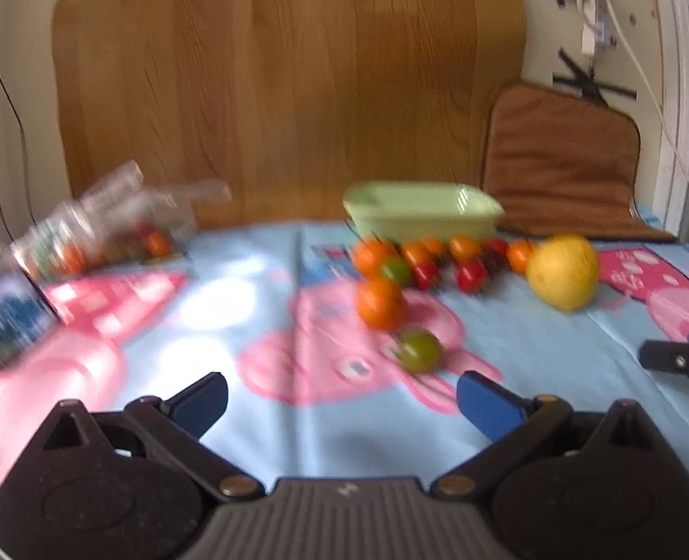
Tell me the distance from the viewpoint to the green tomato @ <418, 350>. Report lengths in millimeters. 209
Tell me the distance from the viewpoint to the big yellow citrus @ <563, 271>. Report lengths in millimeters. 252
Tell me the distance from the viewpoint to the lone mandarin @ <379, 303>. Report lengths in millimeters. 248
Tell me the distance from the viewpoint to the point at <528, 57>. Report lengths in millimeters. 473
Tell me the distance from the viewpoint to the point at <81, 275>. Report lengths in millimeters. 369
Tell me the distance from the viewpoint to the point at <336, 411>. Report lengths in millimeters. 190
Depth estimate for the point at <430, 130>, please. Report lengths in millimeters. 526
